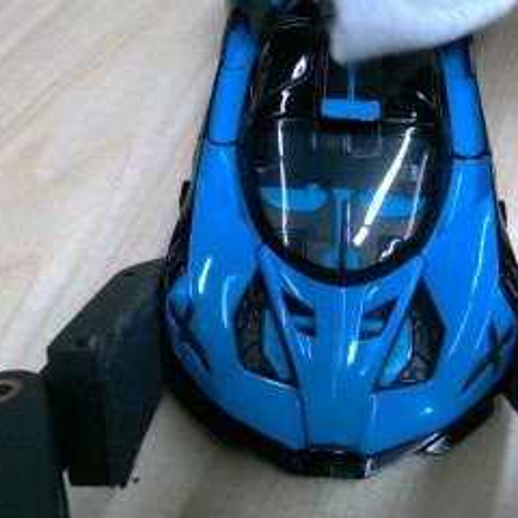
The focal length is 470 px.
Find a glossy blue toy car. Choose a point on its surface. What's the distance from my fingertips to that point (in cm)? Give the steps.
Where the fingertips would meet: at (327, 290), depth ≈ 11.4 cm
Glossy blue toy car: at (342, 277), depth ≈ 8.0 cm
Ahead = object depth - fingertip depth = 8.0 - 11.4 = -3.4 cm
Right of the fingertips ≈ 0.0 cm
Down from the fingertips ≈ -0.4 cm
Total distance = √(ahead² + right² + down²) = √((-3.4)² + 0.0² + (-0.4)²) = 3.4 cm
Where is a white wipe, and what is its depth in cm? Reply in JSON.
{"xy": [380, 26], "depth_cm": 8.4}
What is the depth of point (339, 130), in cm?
8.7
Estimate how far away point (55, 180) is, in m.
0.126
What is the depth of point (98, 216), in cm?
12.1
